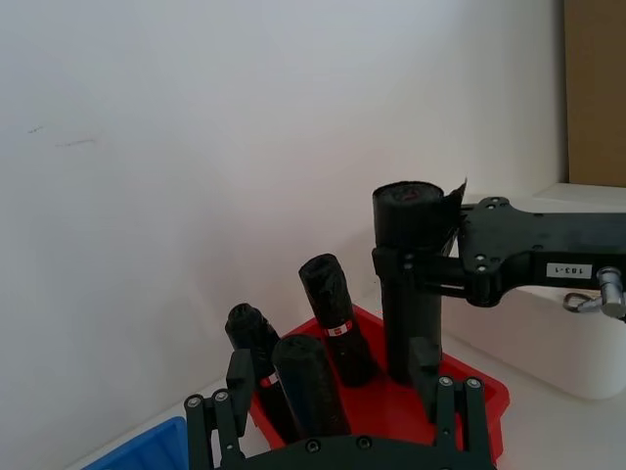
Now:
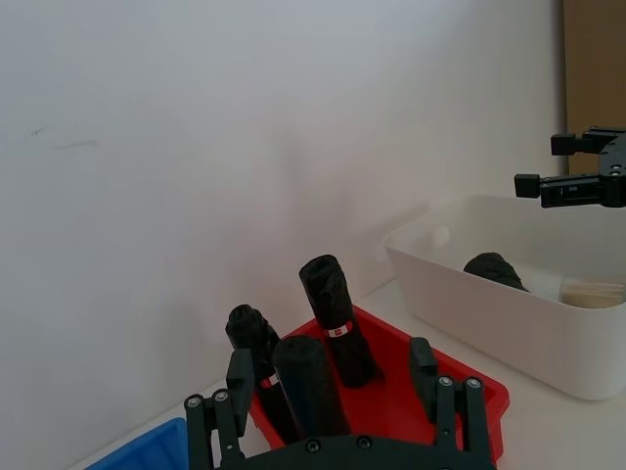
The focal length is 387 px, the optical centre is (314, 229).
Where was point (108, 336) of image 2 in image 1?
[107, 335]
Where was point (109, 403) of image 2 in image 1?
[108, 402]
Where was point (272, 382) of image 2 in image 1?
[272, 381]
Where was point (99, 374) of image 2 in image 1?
[99, 373]
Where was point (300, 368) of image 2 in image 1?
[300, 367]
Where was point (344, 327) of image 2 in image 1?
[344, 326]
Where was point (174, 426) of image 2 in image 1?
[174, 425]
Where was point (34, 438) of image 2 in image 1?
[34, 436]
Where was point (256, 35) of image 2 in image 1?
[256, 33]
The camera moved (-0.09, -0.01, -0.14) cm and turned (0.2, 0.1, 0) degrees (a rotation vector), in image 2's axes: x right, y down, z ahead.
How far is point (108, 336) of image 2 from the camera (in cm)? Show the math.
Same point in image 1: (107, 335)
Lens distortion: small
Corrected for the turn = (107, 335) rotated by (-0.2, -0.1, 0) degrees = (106, 337)
Parallax in x = 106 − 108 = -2 px, too small to triangulate
Estimated depth ≈ 46.2 cm
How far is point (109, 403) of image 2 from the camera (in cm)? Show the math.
Same point in image 1: (108, 402)
Lens distortion: small
Corrected for the turn = (108, 402) rotated by (-0.2, -0.1, 0) degrees = (107, 404)
Parallax in x = 107 − 109 = -2 px, too small to triangulate
Estimated depth ≈ 47.6 cm
